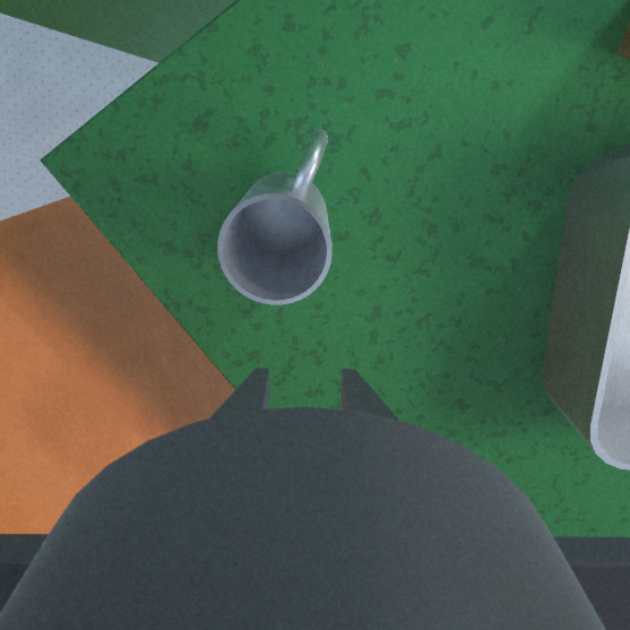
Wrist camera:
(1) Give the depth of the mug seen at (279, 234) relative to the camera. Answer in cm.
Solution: approx. 37.3 centimetres
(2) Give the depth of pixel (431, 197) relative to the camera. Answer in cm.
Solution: approx. 36.7 centimetres
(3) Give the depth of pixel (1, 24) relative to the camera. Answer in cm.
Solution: approx. 105.6 centimetres
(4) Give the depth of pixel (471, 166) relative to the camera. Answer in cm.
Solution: approx. 35.8 centimetres
